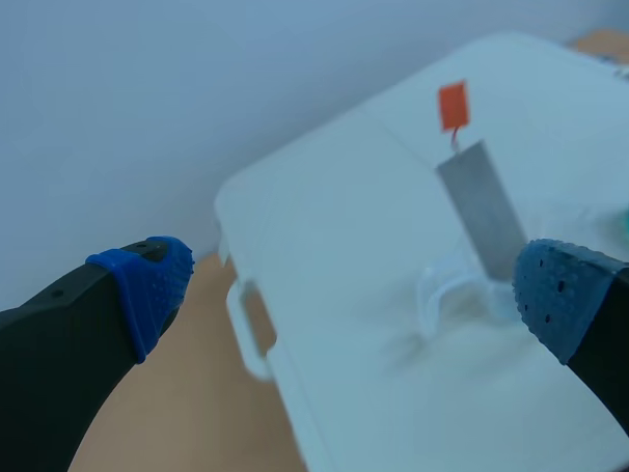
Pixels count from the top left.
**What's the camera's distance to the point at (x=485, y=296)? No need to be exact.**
The point at (x=485, y=296) sits 38 centimetres from the camera.

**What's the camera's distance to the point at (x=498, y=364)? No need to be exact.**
The point at (x=498, y=364) sits 34 centimetres from the camera.

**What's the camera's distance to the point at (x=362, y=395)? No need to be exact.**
The point at (x=362, y=395) sits 36 centimetres from the camera.

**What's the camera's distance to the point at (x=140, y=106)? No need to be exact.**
The point at (x=140, y=106) sits 67 centimetres from the camera.

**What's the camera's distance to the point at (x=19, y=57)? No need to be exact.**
The point at (x=19, y=57) sits 57 centimetres from the camera.

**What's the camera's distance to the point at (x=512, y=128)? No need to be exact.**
The point at (x=512, y=128) sits 52 centimetres from the camera.

